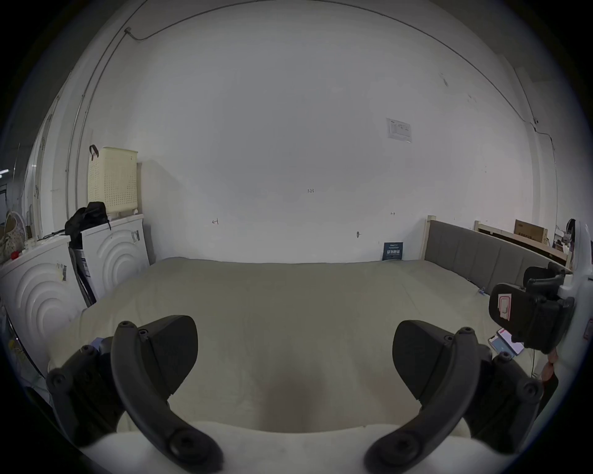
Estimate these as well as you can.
How far is pixel (411, 170) located from pixel (333, 348) (metres)?
1.273
What distance separates pixel (411, 170) from the camera (metres)?
1.062
What's the depth to pixel (264, 206) (metres)?
1.094
Less than 0.8 m between the lens and pixel (401, 157)?
No
Which is the more distant of pixel (384, 166) and pixel (364, 321)?
pixel (384, 166)
Find the depth of pixel (333, 348). Measure in metres.
0.439
What's the camera depth reading for pixel (417, 150) (metres)?
1.024
Estimate, in the real 3D scene, the distance from pixel (264, 206) to pixel (417, 150). Measure in metres.
1.223
